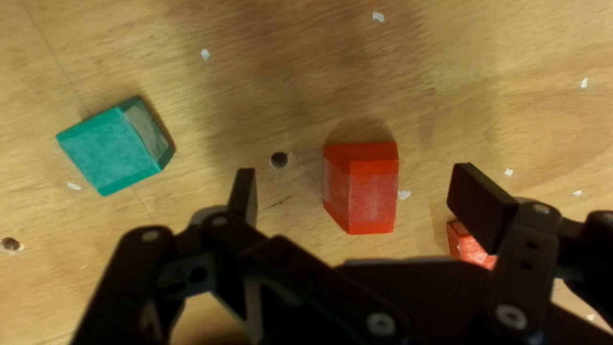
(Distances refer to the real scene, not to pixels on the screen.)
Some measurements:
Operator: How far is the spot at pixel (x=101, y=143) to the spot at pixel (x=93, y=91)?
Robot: 37mm
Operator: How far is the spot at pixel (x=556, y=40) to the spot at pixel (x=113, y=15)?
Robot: 219mm
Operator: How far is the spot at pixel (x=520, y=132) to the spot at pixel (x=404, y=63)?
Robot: 77mm
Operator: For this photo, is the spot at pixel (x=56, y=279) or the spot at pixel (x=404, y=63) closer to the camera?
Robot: the spot at pixel (x=404, y=63)
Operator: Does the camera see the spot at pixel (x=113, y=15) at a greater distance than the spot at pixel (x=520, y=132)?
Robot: no
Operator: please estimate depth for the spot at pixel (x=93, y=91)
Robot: 178mm
